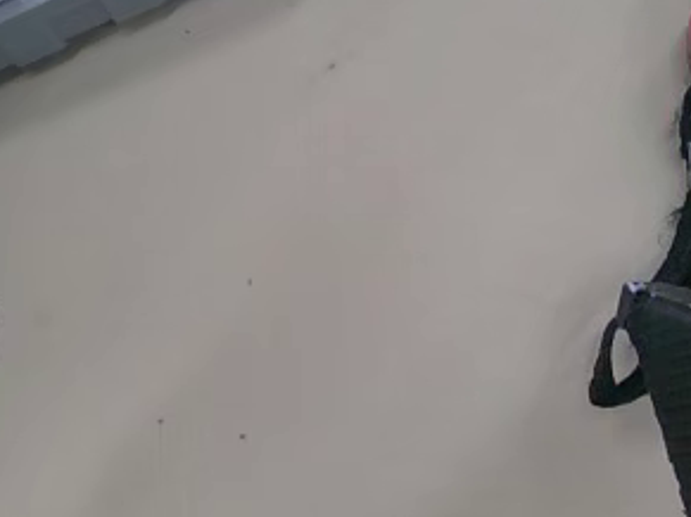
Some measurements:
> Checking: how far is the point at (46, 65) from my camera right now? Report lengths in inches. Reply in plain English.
In this image, the depth of the point at (46, 65) is roughly 8.3 inches.
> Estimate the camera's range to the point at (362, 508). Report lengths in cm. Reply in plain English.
The point at (362, 508) is at a depth of 16.9 centimeters.
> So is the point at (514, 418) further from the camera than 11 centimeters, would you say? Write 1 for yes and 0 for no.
1
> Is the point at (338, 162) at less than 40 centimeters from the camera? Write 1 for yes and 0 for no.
1
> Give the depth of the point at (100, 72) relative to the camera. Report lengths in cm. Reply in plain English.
The camera sees the point at (100, 72) at a depth of 20.8 centimeters.
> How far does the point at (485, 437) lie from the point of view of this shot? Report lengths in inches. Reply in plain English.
Measured from the camera, the point at (485, 437) is 6.7 inches away.
